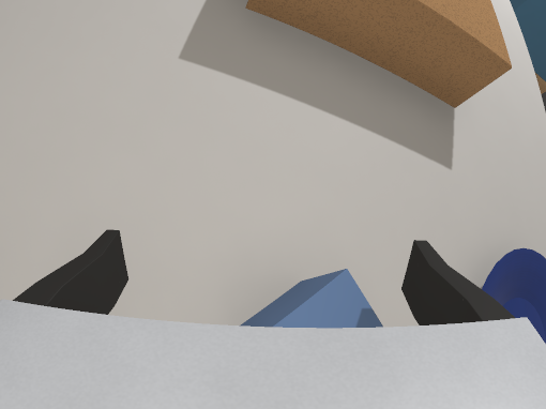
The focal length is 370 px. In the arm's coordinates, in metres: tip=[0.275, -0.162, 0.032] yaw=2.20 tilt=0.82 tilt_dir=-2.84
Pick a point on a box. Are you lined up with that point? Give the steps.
Box: pixel (394, 15)
Spot straight below the gripper: (237, 276)
Error right in the picture: about 0.080 m
Error up in the picture: about 0.159 m
Picture right, in the arm's axes = (cos(yaw), sin(yaw)) = (cos(2.20), sin(2.20)) = (-0.589, 0.808)
Picture up, in the arm's axes = (-sin(yaw), cos(yaw)) = (-0.808, -0.589)
Move = error right * picture right + error up * picture up = 0.080 * (-0.589, 0.808) + 0.159 * (-0.808, -0.589) = (-0.176, -0.029) m
New position = tip + move = (0.275, -0.162) + (-0.176, -0.029) = (0.099, -0.191) m
Distance to move = sqrt((-0.176)^2 + (-0.029)^2) = 0.178 m
Lined up (within 0.02 m)? 0.178 >= 0.02, so no
